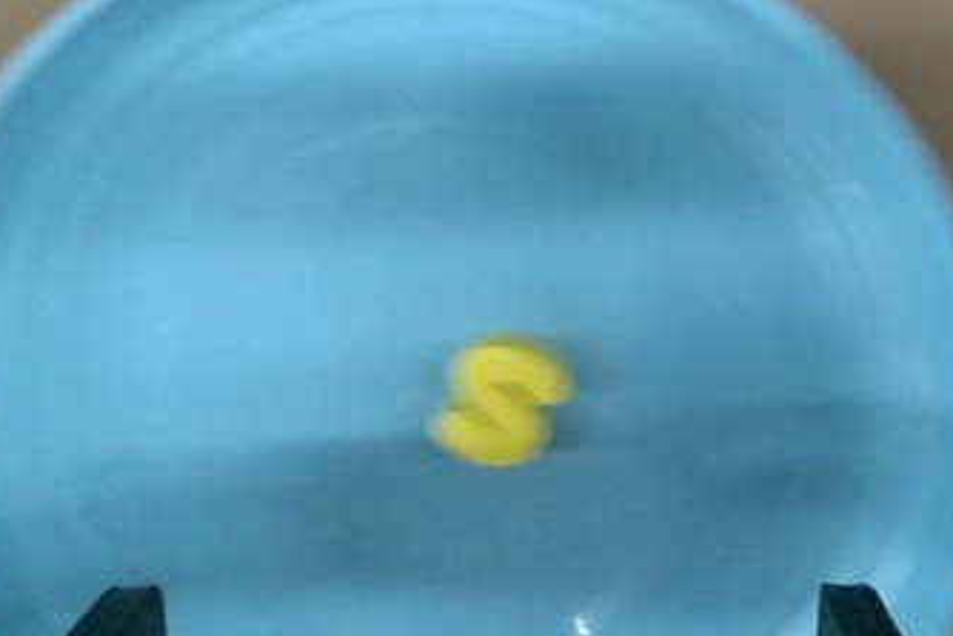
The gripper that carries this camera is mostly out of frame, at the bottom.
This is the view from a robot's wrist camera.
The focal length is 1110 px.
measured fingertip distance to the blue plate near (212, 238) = 8.7 cm.
